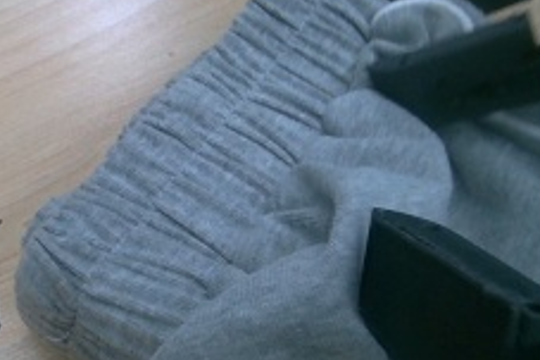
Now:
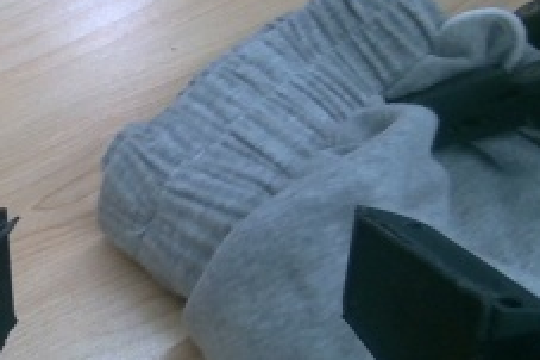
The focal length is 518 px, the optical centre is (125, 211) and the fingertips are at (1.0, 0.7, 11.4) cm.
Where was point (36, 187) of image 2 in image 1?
[28, 201]
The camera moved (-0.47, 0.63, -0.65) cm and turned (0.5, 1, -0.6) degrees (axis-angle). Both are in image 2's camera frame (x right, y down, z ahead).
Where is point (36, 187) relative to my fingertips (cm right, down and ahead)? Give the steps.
Match in image 1: (28, 201)
Lens distortion: small
Corrected for the turn = (28, 201) rotated by (-0.5, -1, 0.6) degrees = (19, 204)
Disparity in x = 19 - 36 = -17 px
Pixels from centre = 19 - 125 = -106 px
Depth = (focal length * move right - pixels from centre * move ahead) / disparity = (518 * (-0.47) - (-106) * (-0.65)) / (-17) = (-243.46 - 68.9) / (-17) = -312.36 / (-17) = 18.4 cm
Right of the camera = (x - centre x) * depth / focal length = (36 - 125) * 18.4 / 518 = -3.2 cm
Down from the camera = (y - centre y) * depth / focal length = (187 - 211) * 18.4 / 518 = -0.9 cm
From the fingertips = (right, down, depth) - fingertips = (-3.2, -0.9, 18.4) - (1.0, 0.7, 11.4) = (-4.2, -1.6, 7.0) cm
Would closing now pinch that exact spot? no
